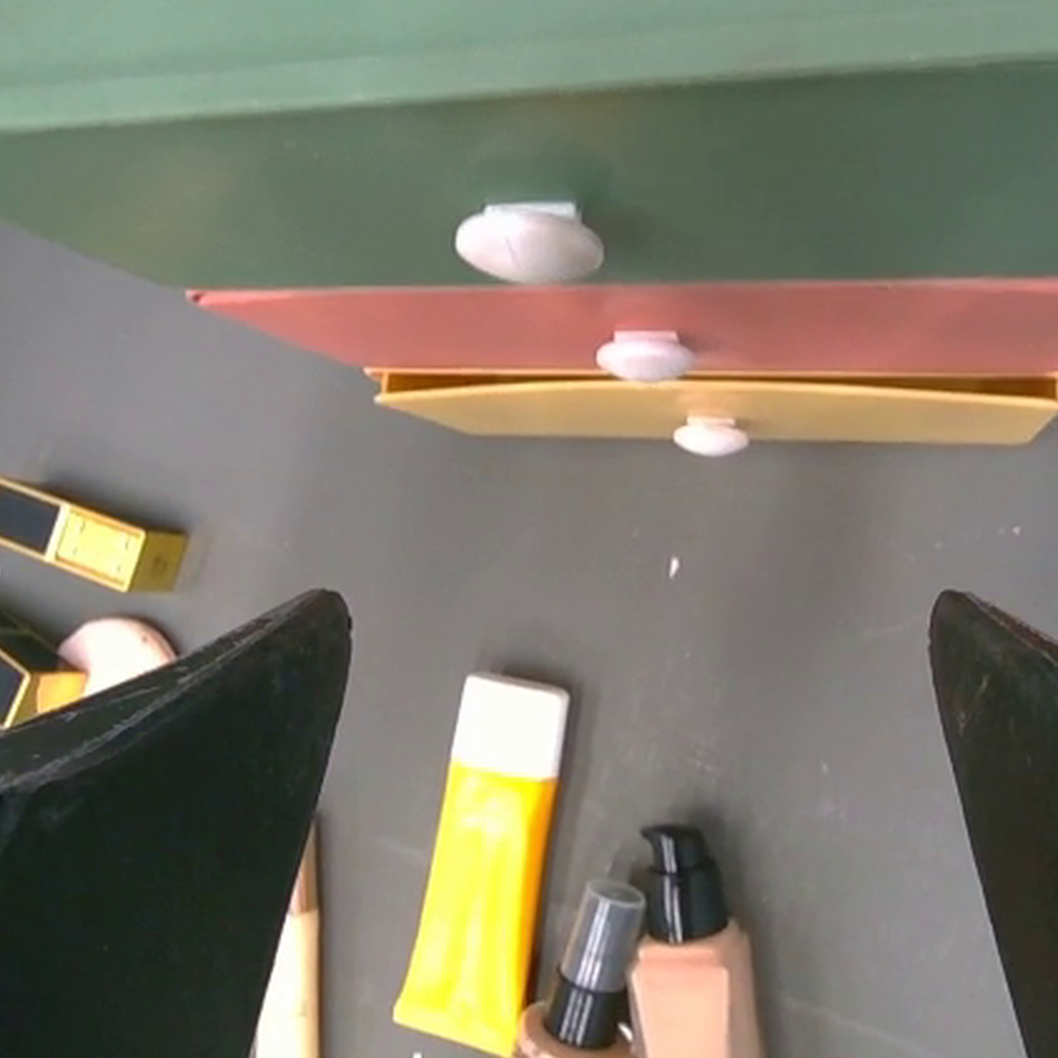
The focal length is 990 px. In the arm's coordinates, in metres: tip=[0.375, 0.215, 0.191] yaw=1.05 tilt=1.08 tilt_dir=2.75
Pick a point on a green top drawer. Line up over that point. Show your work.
Green top drawer: pixel (206, 76)
Where the gripper would land: (774, 644)
Gap right in the image ≈ -0.042 m
Gap up in the image ≈ 0.063 m
Image right, in the arm's axes = (cos(yaw), sin(yaw)) = (cos(1.05), sin(1.05)) = (0.498, 0.867)
Image up, in the arm's axes = (-sin(yaw), cos(yaw)) = (-0.867, 0.498)
Move = gap right · image right + gap up · image up = -0.042 · (0.498, 0.867) + 0.063 · (-0.867, 0.498) = (-0.076, -0.005) m
Target = tip + move = (0.375, 0.215) + (-0.076, -0.005) = (0.299, 0.210) m
Length of the move = √((-0.076)² + (-0.005)²) = 0.076 m
Lined up to begin with (within 0.02 m)? 0.076 ≥ 0.02, so no
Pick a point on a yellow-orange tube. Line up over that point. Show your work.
Yellow-orange tube: pixel (465, 996)
Where the gripper would land: (774, 644)
Gap right in the image ≈ -0.100 m
Gap up in the image ≈ -0.111 m
Image right, in the arm's axes = (cos(yaw), sin(yaw)) = (cos(1.05), sin(1.05)) = (0.498, 0.867)
Image up, in the arm's axes = (-sin(yaw), cos(yaw)) = (-0.867, 0.498)
Move = gap right · image right + gap up · image up = -0.100 · (0.498, 0.867) + (-0.111) · (-0.867, 0.498) = (0.046, -0.142) m
Target = tip + move = (0.375, 0.215) + (0.046, -0.142) = (0.421, 0.073) m
Length of the move = √(0.046² + (-0.142)²) = 0.149 m
Lined up to begin with (within 0.02 m)? 0.149 ≥ 0.02, so no
